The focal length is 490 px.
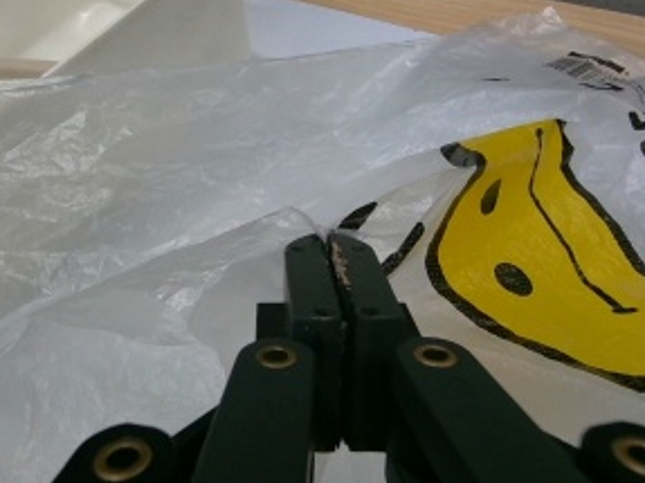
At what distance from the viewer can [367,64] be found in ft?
0.83

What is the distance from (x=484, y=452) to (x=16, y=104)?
195mm

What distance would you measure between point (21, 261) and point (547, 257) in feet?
0.73

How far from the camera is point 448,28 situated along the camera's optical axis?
35.5cm

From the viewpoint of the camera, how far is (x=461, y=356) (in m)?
0.07

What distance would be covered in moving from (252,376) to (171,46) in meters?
0.21

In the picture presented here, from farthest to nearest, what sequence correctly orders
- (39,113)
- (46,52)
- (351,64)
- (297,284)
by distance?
(46,52), (351,64), (39,113), (297,284)

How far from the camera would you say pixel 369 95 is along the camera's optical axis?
252 millimetres

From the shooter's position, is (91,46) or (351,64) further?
(351,64)

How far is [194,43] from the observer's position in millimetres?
250

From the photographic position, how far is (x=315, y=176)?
23.9 cm

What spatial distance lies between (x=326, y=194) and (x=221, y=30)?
11.5 centimetres

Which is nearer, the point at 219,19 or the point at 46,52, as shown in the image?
the point at 219,19

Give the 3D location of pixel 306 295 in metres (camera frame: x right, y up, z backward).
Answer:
(-0.003, -0.009, -0.084)

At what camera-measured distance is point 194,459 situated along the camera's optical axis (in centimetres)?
6.1

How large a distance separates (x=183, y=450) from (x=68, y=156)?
0.583 ft

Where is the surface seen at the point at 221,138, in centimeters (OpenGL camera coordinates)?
(-5.0, 5.1, -23.6)

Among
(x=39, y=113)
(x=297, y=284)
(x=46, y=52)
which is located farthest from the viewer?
(x=46, y=52)

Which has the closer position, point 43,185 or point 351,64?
point 43,185

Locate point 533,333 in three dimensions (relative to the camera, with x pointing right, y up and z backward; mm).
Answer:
(81, -36, -198)

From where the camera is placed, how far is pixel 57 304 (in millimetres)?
214

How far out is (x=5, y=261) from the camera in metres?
0.20

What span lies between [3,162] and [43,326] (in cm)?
7.8
